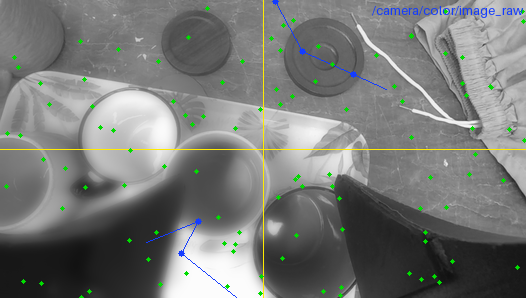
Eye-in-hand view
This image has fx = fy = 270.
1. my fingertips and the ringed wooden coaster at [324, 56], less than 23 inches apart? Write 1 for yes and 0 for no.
1
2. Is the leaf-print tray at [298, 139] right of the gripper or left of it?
right
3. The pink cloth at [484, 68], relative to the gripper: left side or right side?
right
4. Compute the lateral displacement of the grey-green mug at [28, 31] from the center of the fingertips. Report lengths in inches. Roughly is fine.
left: 10 inches
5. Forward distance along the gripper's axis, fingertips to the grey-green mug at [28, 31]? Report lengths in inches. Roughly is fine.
about 8 inches
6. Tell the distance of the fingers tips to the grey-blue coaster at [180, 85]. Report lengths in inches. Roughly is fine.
about 10 inches
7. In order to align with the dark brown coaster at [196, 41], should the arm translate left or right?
left
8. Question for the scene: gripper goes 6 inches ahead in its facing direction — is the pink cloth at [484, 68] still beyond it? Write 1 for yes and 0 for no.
1
